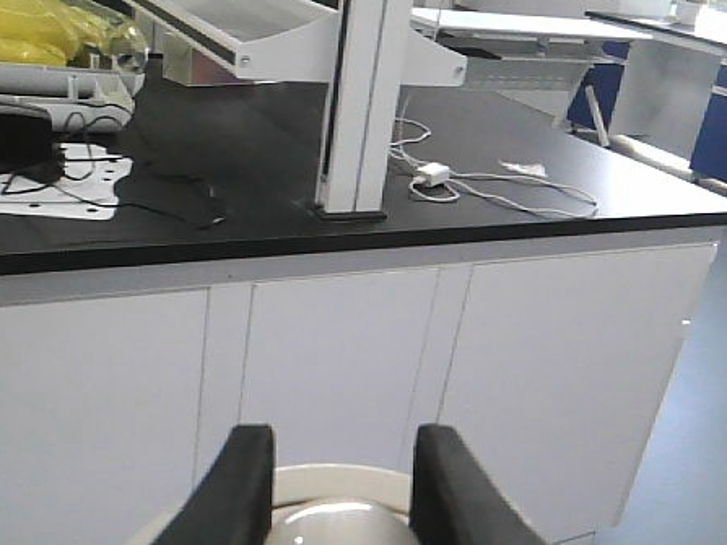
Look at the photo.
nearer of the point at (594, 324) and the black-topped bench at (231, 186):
The black-topped bench at (231, 186).
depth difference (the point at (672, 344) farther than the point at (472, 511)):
1.4 m.
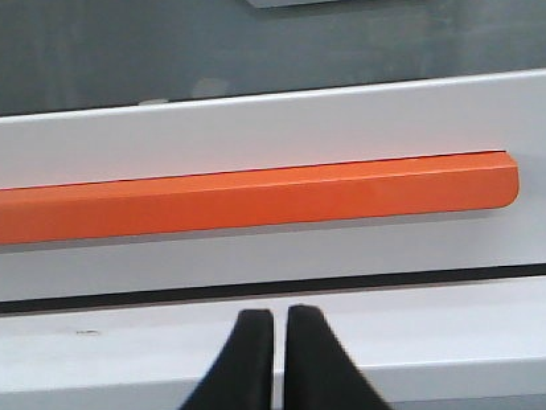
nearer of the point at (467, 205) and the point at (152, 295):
The point at (467, 205).
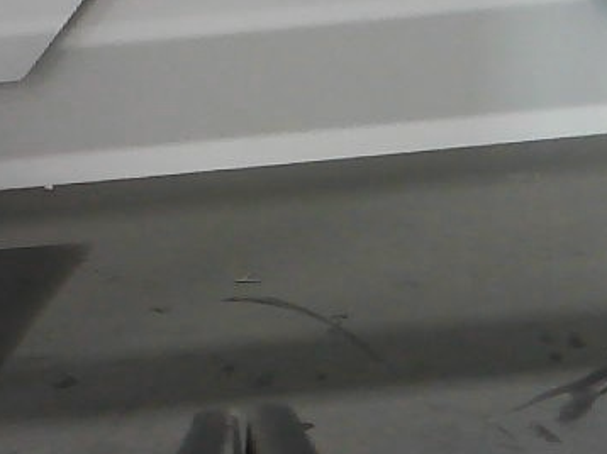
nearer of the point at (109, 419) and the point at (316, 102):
The point at (109, 419).
